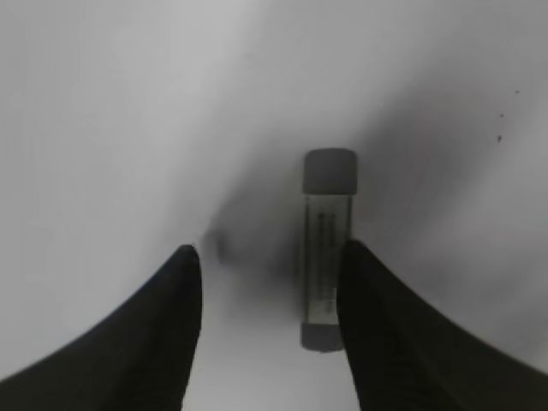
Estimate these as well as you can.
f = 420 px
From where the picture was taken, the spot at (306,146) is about 0.106 m away.
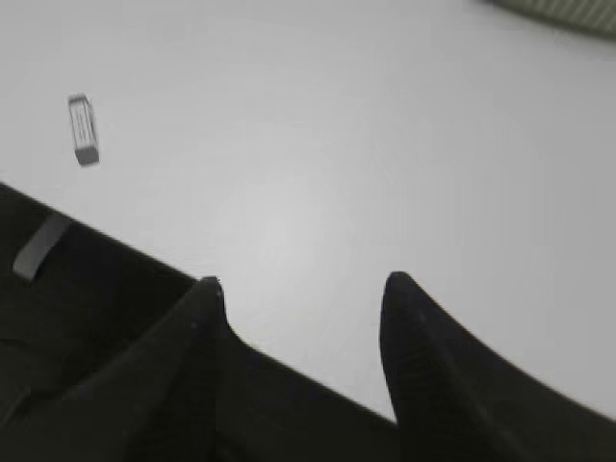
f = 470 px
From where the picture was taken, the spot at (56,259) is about 1.094 m away.
